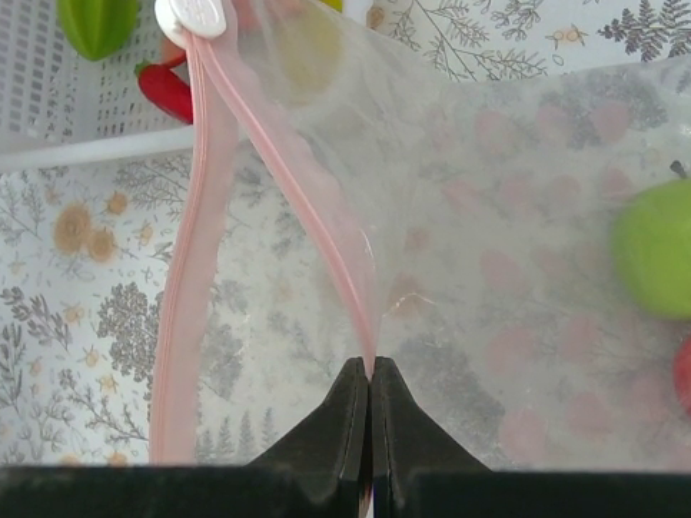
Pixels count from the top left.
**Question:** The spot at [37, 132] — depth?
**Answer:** 49.4 cm.

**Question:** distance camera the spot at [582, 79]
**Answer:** 35.6 cm.

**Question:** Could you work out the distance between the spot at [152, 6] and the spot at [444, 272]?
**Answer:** 36.9 cm.

